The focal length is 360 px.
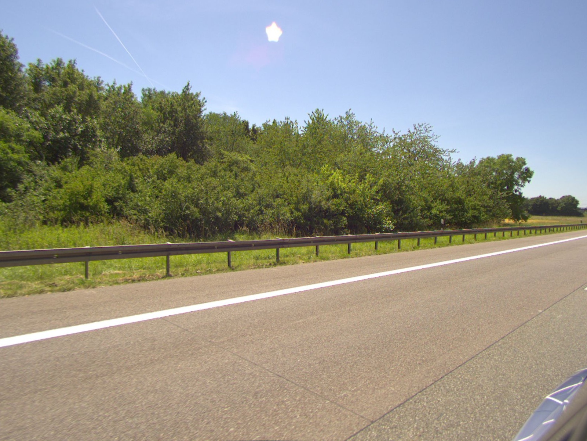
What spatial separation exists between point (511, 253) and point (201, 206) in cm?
1299

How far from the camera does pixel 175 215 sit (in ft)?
50.7

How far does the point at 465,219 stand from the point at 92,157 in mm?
31231

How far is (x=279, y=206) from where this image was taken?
63.2ft

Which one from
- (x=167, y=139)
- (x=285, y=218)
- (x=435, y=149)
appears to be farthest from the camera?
(x=435, y=149)

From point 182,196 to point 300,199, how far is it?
6.90m

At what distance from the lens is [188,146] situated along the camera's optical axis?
31075 mm

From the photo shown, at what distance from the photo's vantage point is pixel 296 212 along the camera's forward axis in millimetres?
19097

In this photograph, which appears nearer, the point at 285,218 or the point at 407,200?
the point at 285,218

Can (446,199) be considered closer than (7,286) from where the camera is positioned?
No

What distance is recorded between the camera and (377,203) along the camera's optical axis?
25895mm

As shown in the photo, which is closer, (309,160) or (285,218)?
(285,218)

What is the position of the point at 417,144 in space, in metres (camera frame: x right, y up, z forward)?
(14.48, 8.63, 44.04)

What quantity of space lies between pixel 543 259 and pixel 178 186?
47.2 ft

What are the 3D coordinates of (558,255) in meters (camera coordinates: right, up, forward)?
(10.18, -1.28, 14.87)

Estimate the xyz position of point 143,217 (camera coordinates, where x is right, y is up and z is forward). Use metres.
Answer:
(-6.23, 0.13, 14.72)

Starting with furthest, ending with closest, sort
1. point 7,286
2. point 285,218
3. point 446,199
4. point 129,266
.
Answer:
point 446,199 → point 285,218 → point 129,266 → point 7,286

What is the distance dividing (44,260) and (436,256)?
12.5 metres

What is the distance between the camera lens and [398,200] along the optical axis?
91.1 feet

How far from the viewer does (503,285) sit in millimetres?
8216

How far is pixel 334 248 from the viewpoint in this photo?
17.1 meters

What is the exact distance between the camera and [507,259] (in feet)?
43.4

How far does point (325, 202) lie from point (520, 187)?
47113 millimetres
